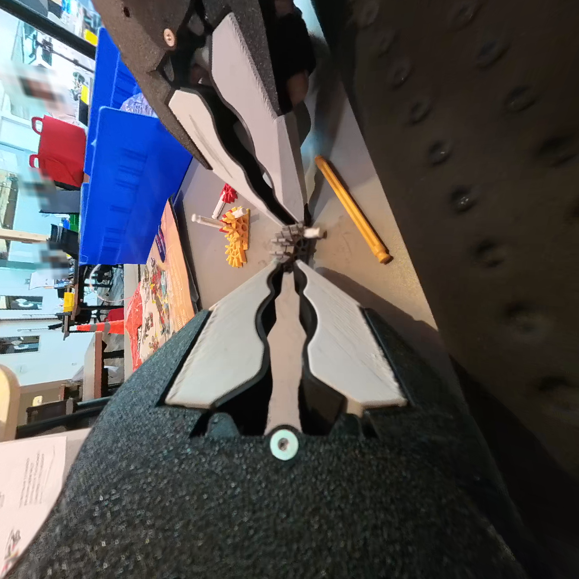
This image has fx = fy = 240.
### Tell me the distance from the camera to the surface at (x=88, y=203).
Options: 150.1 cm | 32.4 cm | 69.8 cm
32.4 cm

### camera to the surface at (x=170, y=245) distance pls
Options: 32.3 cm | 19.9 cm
32.3 cm

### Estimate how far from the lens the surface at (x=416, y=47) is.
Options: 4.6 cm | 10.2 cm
10.2 cm

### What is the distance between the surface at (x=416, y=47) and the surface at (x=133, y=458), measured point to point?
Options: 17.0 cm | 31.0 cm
17.0 cm

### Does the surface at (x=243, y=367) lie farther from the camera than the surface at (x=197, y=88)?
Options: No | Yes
No

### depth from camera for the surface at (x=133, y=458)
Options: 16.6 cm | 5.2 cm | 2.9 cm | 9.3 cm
5.2 cm

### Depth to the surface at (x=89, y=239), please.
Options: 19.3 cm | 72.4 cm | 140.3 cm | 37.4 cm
37.4 cm

